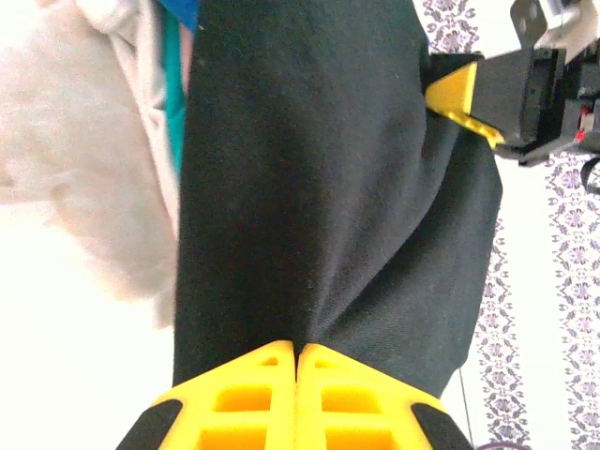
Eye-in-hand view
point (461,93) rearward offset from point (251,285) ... 13.6 centimeters
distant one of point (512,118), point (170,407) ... Point (512,118)
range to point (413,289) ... 19.3 centimeters
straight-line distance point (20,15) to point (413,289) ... 21.0 centimeters
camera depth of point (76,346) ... 14.8 centimeters
